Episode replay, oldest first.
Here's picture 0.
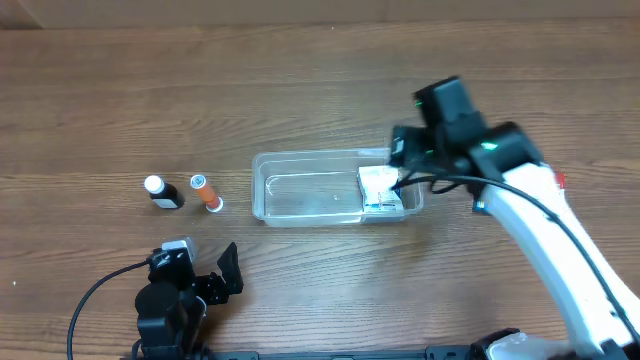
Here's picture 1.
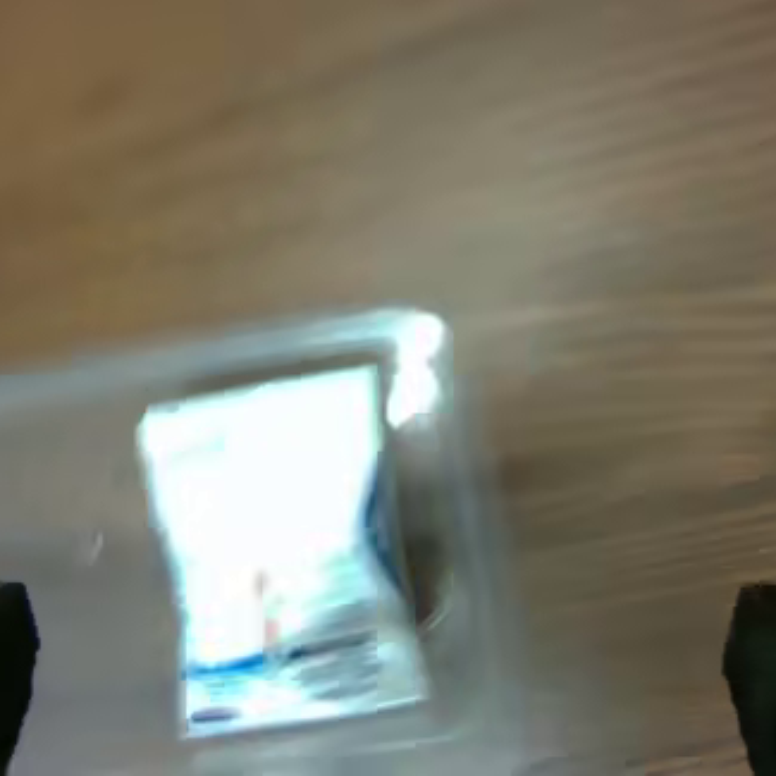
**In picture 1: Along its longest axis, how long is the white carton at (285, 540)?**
11.0 cm

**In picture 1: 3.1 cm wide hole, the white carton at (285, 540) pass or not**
no

